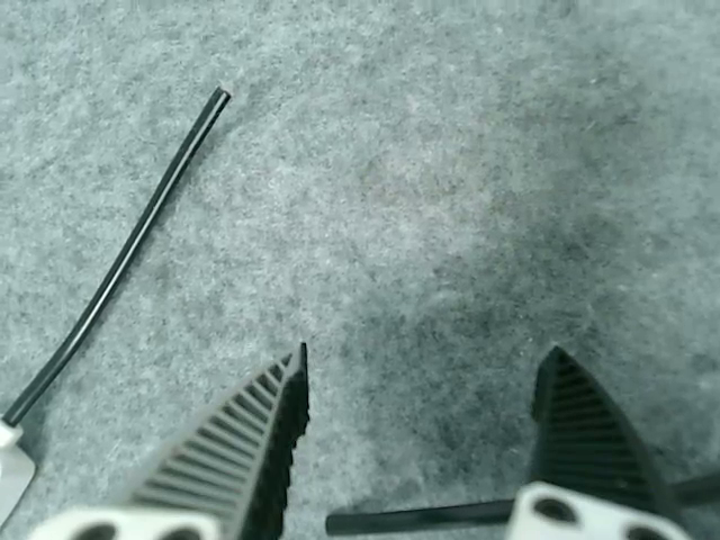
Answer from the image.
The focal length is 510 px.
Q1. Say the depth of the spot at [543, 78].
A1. around 5.9 in

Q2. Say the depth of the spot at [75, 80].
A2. around 7.4 in

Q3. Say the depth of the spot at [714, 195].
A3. around 5.2 in

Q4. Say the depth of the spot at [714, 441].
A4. around 4.9 in

